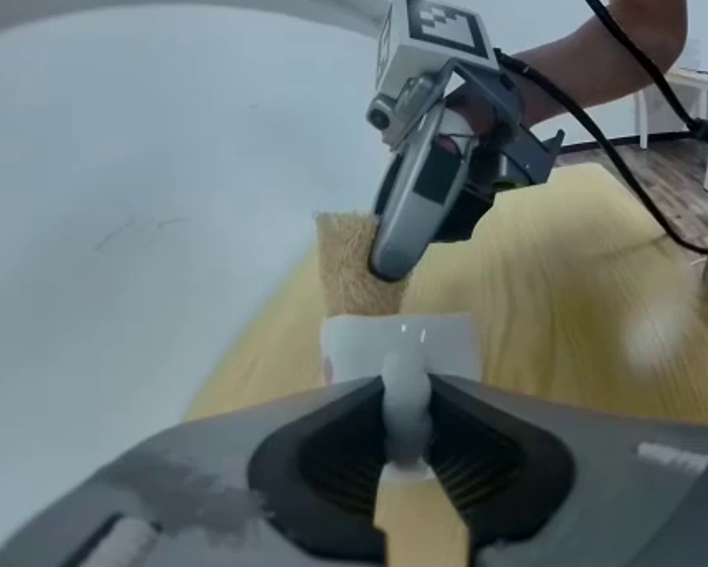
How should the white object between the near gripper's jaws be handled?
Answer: Hold it gently but steadily, and avoid knocking it against the other gripper.
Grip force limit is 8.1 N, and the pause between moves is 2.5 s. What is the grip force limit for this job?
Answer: 8.1 N
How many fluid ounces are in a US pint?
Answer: 16 US fluid ounces
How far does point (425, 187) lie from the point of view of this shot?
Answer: Approximately 4.9 inches
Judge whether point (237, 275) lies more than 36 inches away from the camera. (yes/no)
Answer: No
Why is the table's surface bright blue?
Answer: It isn't blue; it's yellowish wood.
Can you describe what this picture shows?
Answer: A wrist or gripper camera looks over a yellowish wooden table as a second gripper, with a person's arm behind it, holds a rough fibrous object near a white item.
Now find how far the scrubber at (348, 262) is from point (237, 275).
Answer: Approximately 13.2 inches
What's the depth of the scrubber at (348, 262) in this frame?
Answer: Approximately 5.7 inches
